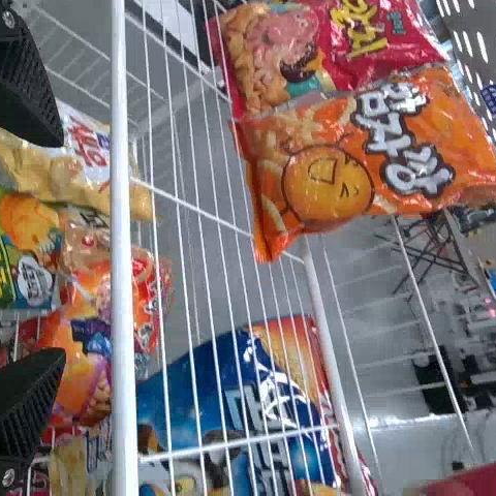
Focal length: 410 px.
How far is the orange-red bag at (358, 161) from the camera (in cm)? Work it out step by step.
Physical size: about 20.8 cm
Edges: (250, 188), (484, 130)
Size in pixels = sqrt((484 - 250)^2 + (188 - 130)^2) = 241 px
Depth = focal length * physical size / size in pixels = 410 * 20.8 / 241 = 35.4 cm
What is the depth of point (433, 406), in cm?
352.0
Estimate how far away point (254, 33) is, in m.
0.448
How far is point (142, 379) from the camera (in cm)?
49.0
